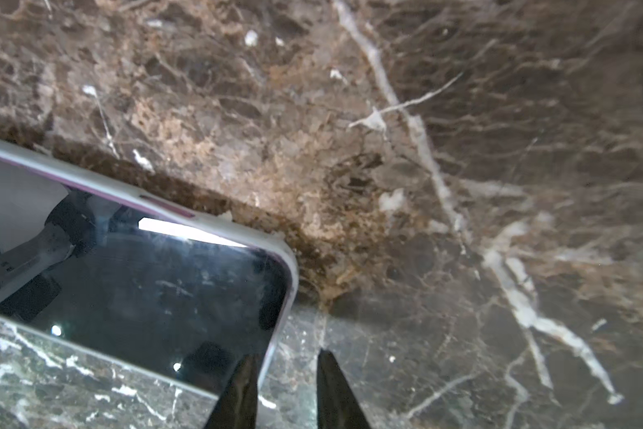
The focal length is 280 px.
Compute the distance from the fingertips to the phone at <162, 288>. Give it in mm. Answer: 53
